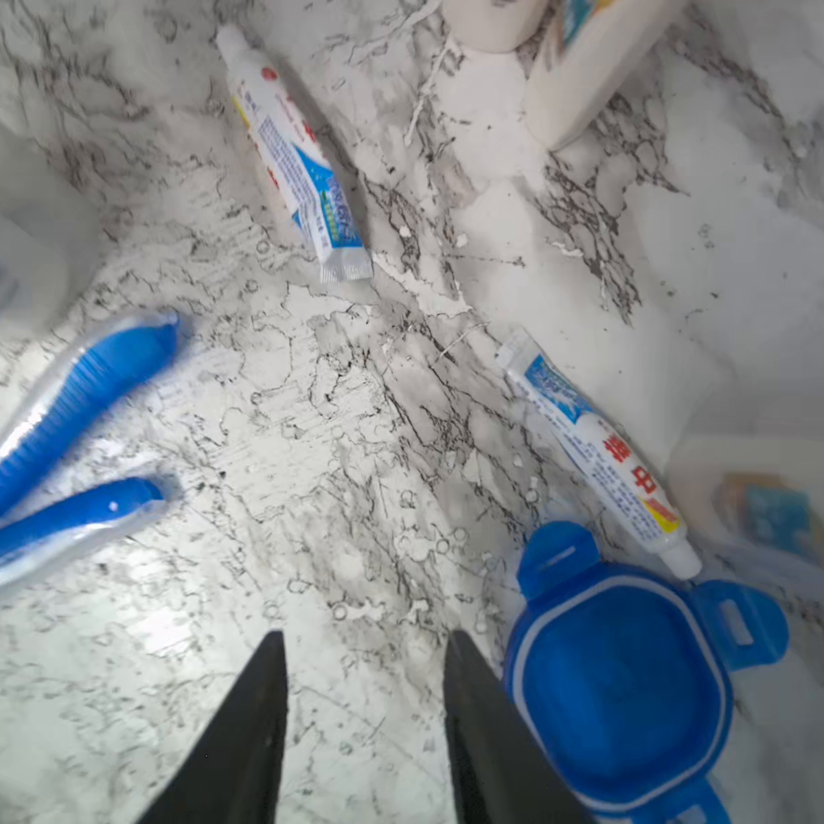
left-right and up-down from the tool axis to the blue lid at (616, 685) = 0.098 metres right, then 0.088 metres down
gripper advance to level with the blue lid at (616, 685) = 0.054 metres
